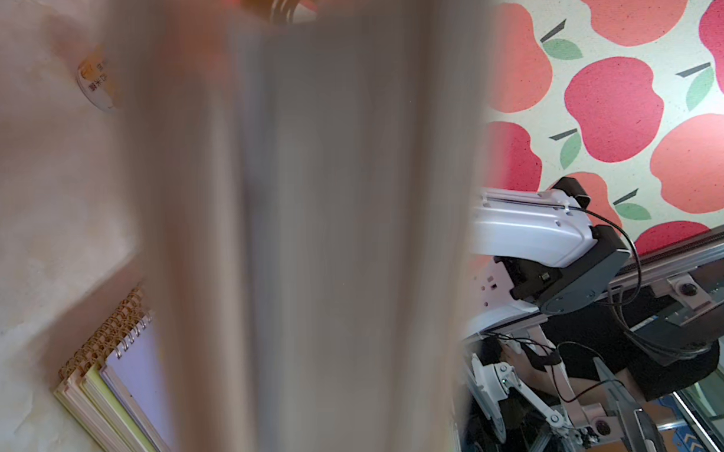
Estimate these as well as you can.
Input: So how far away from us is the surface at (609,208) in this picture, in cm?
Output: 89.6
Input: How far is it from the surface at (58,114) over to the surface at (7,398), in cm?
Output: 26.8
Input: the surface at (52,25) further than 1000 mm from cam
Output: No
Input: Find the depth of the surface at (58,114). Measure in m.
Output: 0.368
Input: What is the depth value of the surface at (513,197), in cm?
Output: 42.3
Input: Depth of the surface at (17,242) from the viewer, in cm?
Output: 28.9
